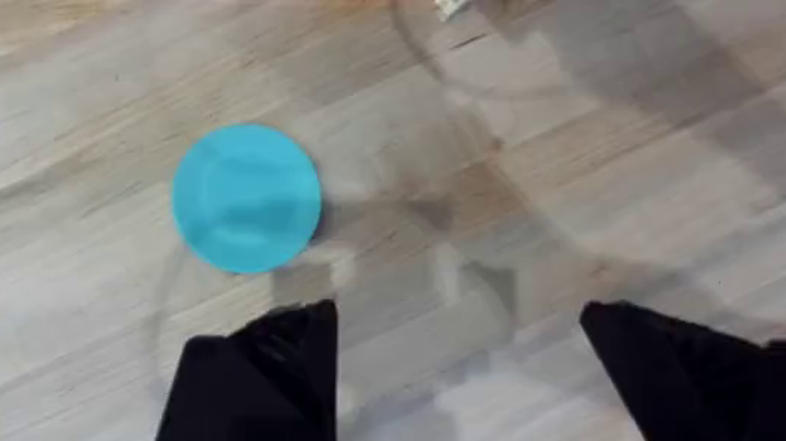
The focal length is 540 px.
1. Set the gripper width for the teal plate @ (246, 196): how wide is it (centimeters)? Leave out the unit.
11.5
